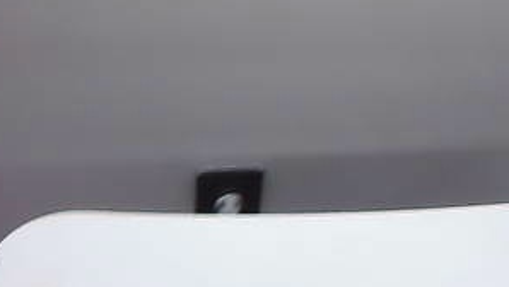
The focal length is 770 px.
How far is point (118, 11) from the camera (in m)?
0.83
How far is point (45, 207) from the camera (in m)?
0.98
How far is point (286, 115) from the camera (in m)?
0.97
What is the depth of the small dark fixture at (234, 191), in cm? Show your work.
Actual size ≈ 8.8 cm
Endpoints: (195, 191), (262, 191)
Size in the image = 262 − 195 = 67 px
Distance from the camera = focal length × actual size ÷ size in the image = 770 × 8.8 ÷ 67 = 101.1 cm
